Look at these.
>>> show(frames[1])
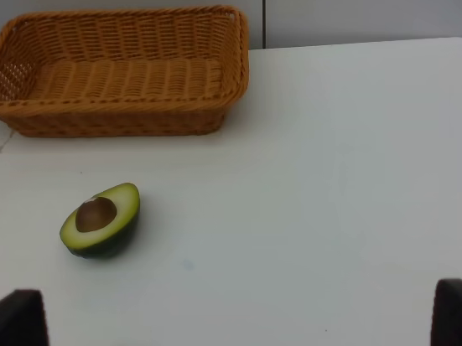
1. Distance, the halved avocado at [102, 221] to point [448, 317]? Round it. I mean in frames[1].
About 36 centimetres
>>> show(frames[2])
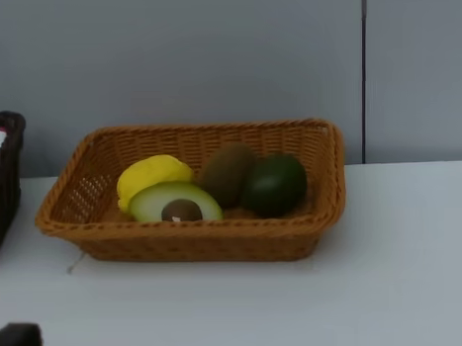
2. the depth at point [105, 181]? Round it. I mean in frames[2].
About 69 centimetres
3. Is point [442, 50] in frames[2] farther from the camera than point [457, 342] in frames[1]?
Yes
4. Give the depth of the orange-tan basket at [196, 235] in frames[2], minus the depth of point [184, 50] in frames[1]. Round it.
-13 centimetres
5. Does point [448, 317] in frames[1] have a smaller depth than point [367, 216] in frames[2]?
Yes
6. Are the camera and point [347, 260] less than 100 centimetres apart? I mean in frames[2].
Yes
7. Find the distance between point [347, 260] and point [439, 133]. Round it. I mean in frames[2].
About 22 centimetres
